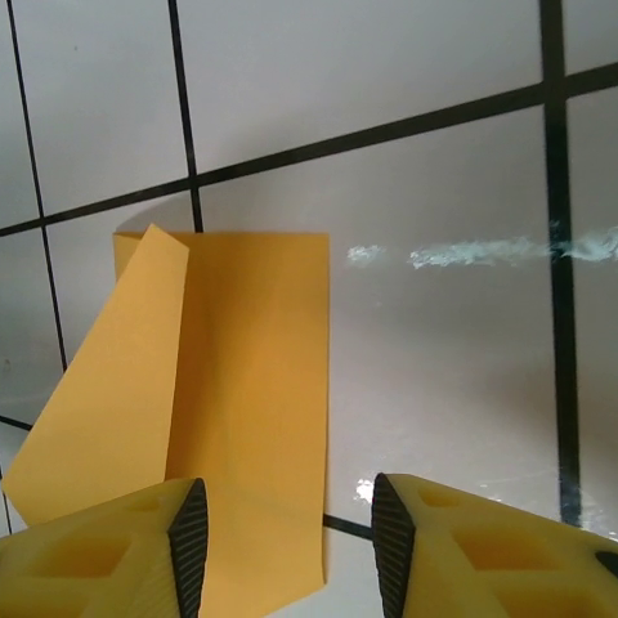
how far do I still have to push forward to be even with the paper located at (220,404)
About 6.6 cm along the axis.

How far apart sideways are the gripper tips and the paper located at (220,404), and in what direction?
Approximately 2.1 cm to the left.

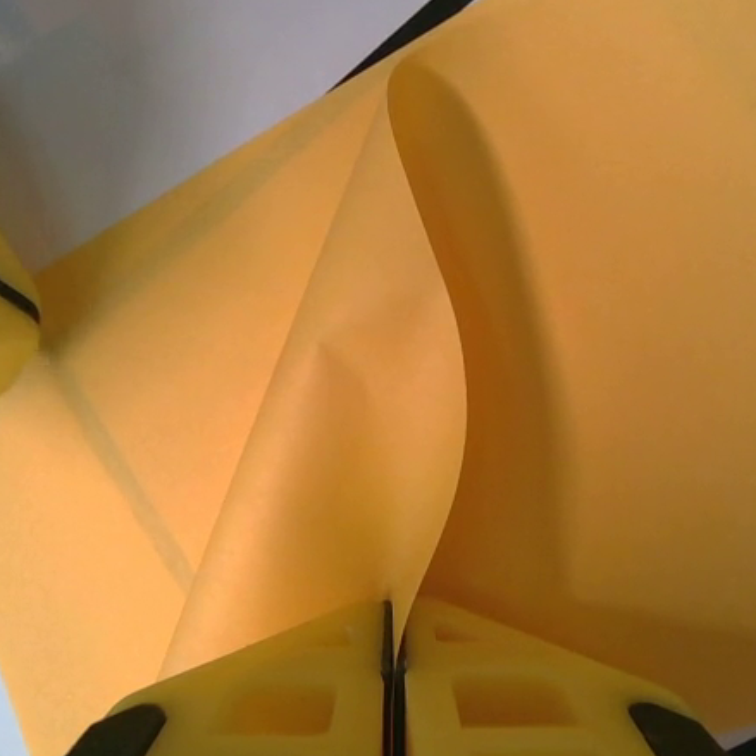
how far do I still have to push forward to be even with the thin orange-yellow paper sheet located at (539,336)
About 1.3 cm along the axis.

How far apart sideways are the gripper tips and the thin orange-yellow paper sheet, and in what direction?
Approximately 1.8 cm to the right.

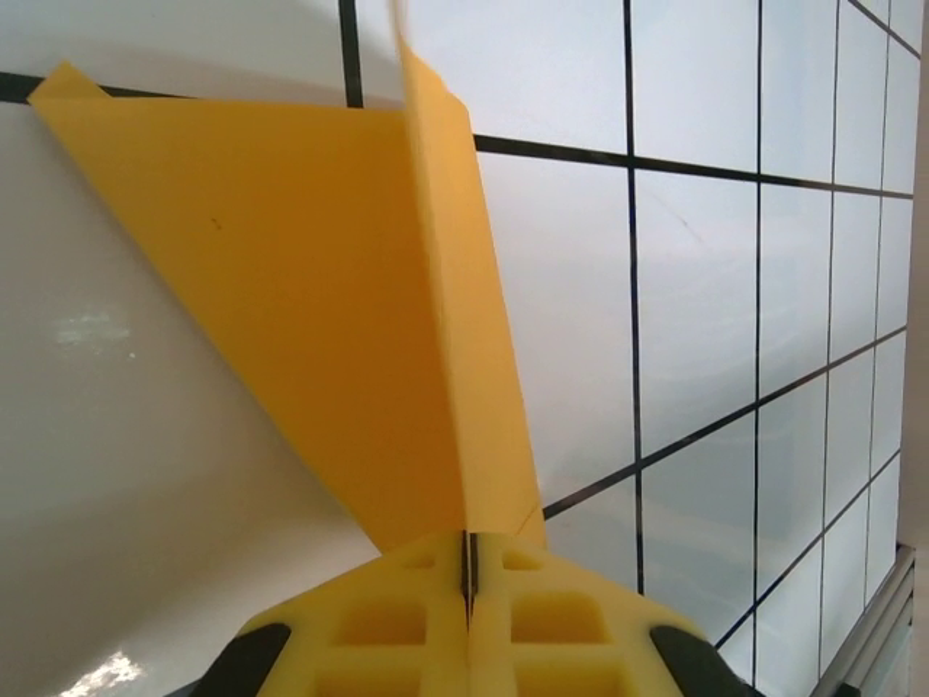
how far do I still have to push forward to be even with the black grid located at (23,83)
About 1.9 cm along the axis.

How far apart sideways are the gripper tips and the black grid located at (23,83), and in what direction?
Approximately 6.3 cm to the left.

